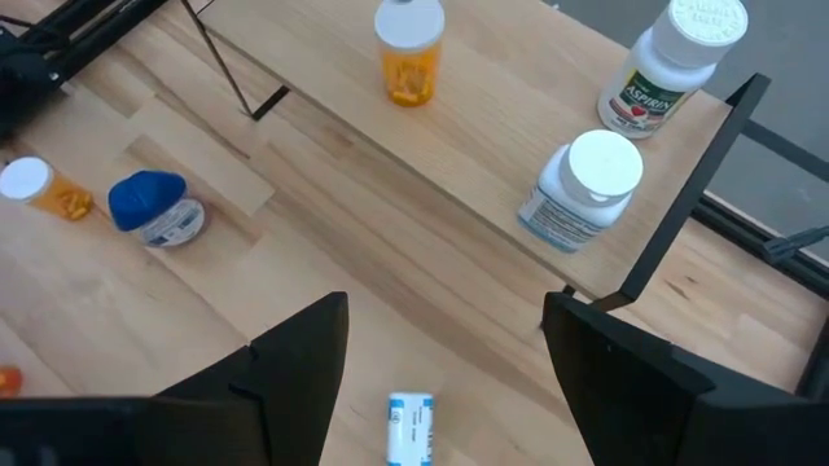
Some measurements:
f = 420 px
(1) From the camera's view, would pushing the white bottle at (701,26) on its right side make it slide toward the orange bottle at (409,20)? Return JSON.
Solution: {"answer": "yes"}
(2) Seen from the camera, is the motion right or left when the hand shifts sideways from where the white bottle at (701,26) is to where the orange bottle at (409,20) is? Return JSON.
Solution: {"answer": "left"}
